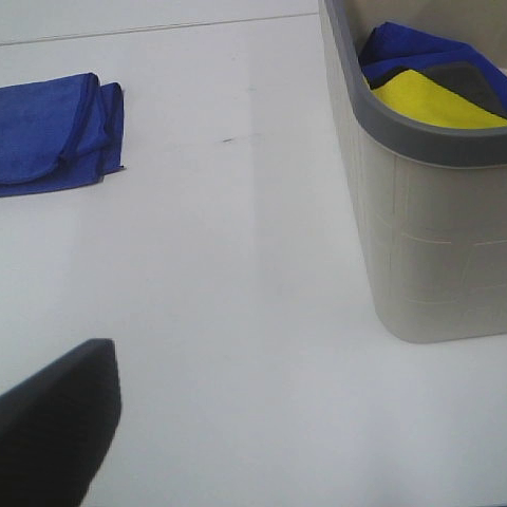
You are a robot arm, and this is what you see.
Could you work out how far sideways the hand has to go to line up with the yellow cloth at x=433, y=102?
Estimate: 11.0 centimeters to the right.
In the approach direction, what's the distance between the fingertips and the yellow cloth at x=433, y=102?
I'd say 36.8 centimeters.
